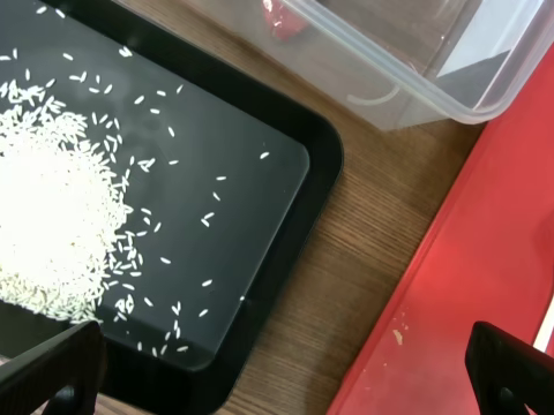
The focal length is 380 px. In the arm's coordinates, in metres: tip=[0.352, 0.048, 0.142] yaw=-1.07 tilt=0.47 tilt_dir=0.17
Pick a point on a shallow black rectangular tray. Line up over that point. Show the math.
Shallow black rectangular tray: pixel (166, 385)
Spot straight below the gripper: (249, 257)
Gap right in the picture ≈ -0.049 m
Gap up in the picture ≈ -0.075 m
Picture right, in the arm's axes = (cos(yaw), sin(yaw)) = (cos(-1.07), sin(-1.07)) = (0.480, -0.877)
Picture up, in the arm's axes = (-sin(yaw), cos(yaw)) = (0.877, 0.480)
Move = gap right × picture right + gap up × picture up = -0.049 × (0.480, -0.877) + (-0.075) × (0.877, 0.480) = (-0.089, 0.007) m
New position = tip + move = (0.352, 0.048) + (-0.089, 0.007) = (0.263, 0.055) m
Distance to move = √((-0.089)² + 0.007²) = 0.089 m
Lined up before moving (within 0.02 m)? 0.089 ≥ 0.02, so no
